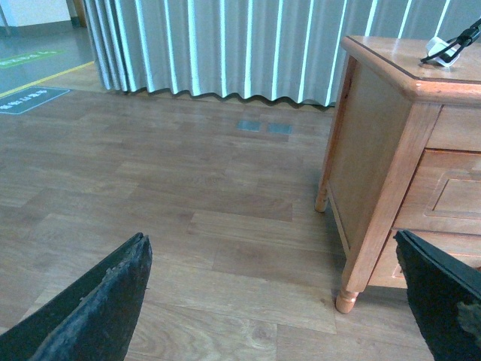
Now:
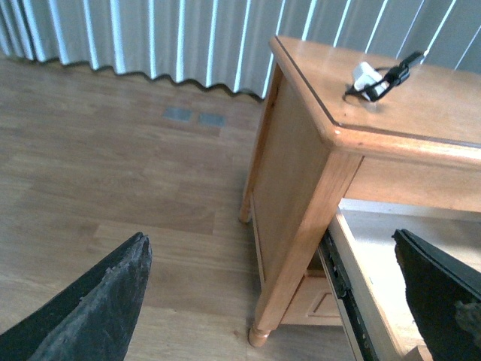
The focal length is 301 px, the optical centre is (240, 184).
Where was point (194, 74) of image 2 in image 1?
[260, 90]
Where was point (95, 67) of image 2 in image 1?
[175, 92]
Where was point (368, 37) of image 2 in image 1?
[432, 37]
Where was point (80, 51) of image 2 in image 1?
[163, 80]
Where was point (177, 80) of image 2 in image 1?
[245, 97]
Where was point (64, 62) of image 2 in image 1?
[150, 91]
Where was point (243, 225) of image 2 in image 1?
[319, 213]
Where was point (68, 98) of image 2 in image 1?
[156, 118]
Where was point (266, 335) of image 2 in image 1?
[353, 300]
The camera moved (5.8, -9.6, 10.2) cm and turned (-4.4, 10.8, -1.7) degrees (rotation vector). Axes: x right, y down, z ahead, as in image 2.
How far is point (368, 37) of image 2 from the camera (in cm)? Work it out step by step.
Same point in image 1: (432, 37)
Lens distortion: small
With the camera's turn undone = (432, 37) rotated by (4.4, -10.8, 1.7) degrees = (370, 28)
Disparity in y = 28 - 37 = -9 px, too small to triangulate
Depth ~ 144.4 cm
